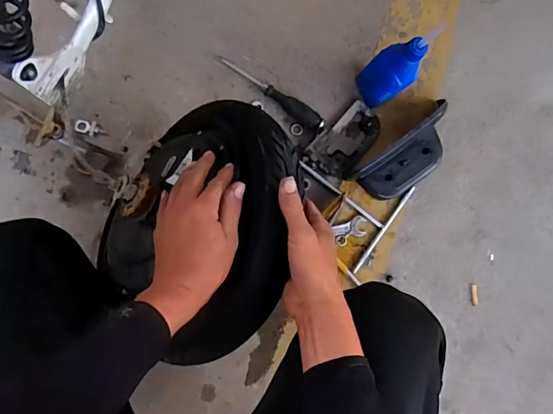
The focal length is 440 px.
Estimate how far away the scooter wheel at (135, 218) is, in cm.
52.6
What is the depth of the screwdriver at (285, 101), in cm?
75.7
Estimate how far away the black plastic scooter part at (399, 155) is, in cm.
75.9
